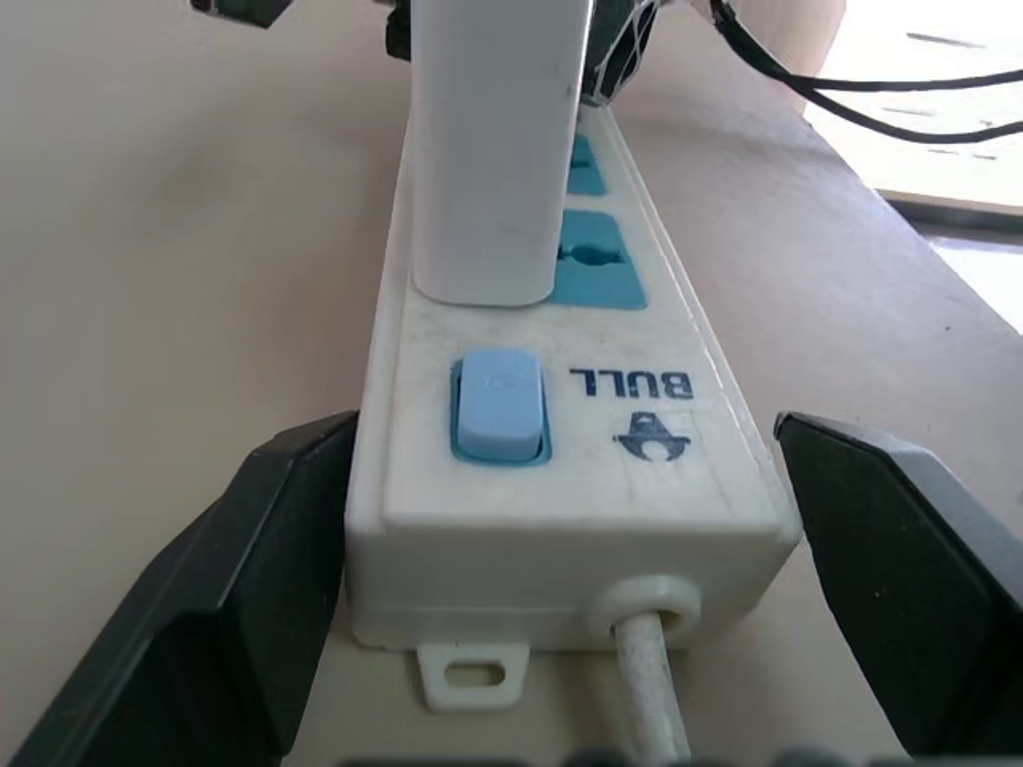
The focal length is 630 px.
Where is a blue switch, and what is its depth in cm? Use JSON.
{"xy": [499, 408], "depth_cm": 8.4}
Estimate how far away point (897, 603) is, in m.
0.071
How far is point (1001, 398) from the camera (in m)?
0.162
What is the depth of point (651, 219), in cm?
13.6
